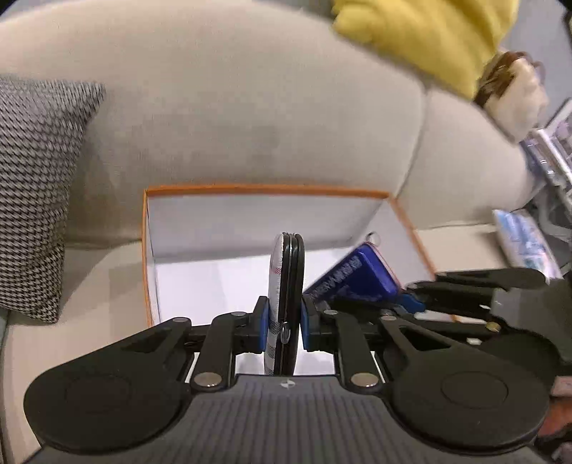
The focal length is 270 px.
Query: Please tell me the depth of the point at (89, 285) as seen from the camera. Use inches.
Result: 9.7
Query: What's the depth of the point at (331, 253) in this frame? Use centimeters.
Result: 38.6
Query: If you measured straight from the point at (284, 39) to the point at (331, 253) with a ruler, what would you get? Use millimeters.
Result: 292
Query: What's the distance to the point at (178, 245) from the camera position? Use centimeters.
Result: 28.0
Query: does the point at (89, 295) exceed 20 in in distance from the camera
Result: no
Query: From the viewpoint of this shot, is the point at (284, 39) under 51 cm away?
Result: yes
